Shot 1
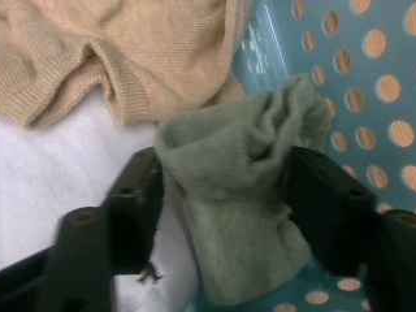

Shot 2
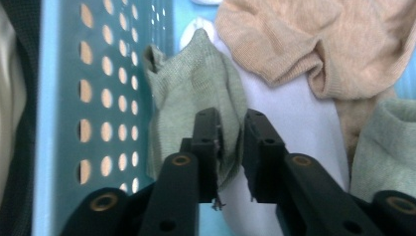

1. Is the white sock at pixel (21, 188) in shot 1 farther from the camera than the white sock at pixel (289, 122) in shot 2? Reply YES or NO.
NO
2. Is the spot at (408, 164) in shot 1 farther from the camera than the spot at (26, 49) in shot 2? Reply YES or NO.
NO
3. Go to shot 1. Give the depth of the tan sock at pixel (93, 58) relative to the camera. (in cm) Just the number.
10.4
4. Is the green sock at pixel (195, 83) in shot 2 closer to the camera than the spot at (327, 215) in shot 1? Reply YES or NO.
NO
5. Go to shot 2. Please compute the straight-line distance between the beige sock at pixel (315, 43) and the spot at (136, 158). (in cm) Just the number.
11.9
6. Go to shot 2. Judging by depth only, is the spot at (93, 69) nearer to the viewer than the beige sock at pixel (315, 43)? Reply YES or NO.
YES
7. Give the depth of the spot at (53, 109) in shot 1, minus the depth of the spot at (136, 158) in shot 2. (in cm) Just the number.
-2.5
